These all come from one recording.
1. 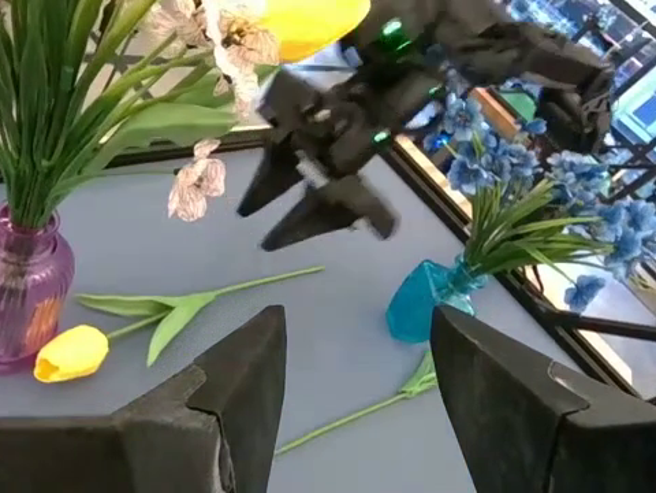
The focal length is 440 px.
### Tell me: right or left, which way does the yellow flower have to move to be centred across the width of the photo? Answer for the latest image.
right

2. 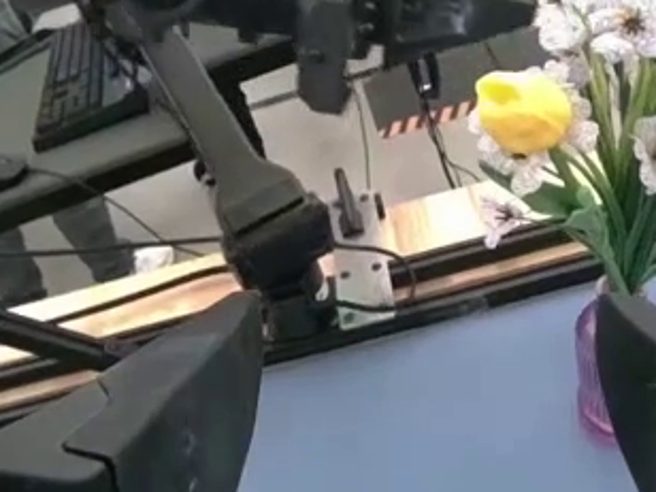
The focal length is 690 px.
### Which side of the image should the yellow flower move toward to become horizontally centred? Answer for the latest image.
left

